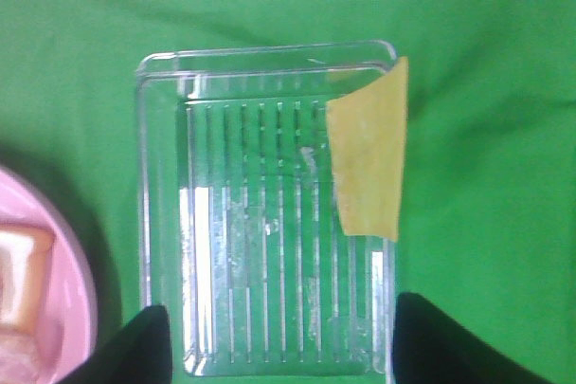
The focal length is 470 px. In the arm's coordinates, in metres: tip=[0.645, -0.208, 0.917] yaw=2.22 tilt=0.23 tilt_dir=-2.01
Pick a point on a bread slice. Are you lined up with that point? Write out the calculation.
Bread slice: pixel (19, 246)
Where the gripper would land: (295, 215)
Error right in the picture ~ -0.162 m
Error up in the picture ~ -0.019 m
Picture right, in the arm's axes = (cos(yaw), sin(yaw)) = (cos(2.22), sin(2.22)) = (-0.605, 0.797)
Picture up, in the arm's axes = (-sin(yaw), cos(yaw)) = (-0.797, -0.605)
Move = error right * picture right + error up * picture up = -0.162 * (-0.605, 0.797) + (-0.019) * (-0.797, -0.605) = (0.113, -0.118) m
Goal = tip + move = (0.645, -0.208) + (0.113, -0.118) = (0.758, -0.326) m
Length of the move = sqrt(0.113**2 + (-0.118)**2) = 0.163 m
Lined up (within 0.02 m)? 0.163 >= 0.02, so no
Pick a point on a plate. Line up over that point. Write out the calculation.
Plate: pixel (2, 198)
Where the gripper would land: (295, 215)
Error right in the picture ~ -0.182 m
Error up in the picture ~ 0.006 m
Picture right, in the arm's axes = (cos(yaw), sin(yaw)) = (cos(2.22), sin(2.22)) = (-0.605, 0.797)
Picture up, in the arm's axes = (-sin(yaw), cos(yaw)) = (-0.797, -0.605)
Move = error right * picture right + error up * picture up = -0.182 * (-0.605, 0.797) + 0.006 * (-0.797, -0.605) = (0.105, -0.149) m
Goal = tip + move = (0.645, -0.208) + (0.105, -0.149) = (0.750, -0.357) m
Length of the move = sqrt(0.105**2 + (-0.149)**2) = 0.182 m
Lined up already (within 0.02 m)? 0.182 >= 0.02, so no
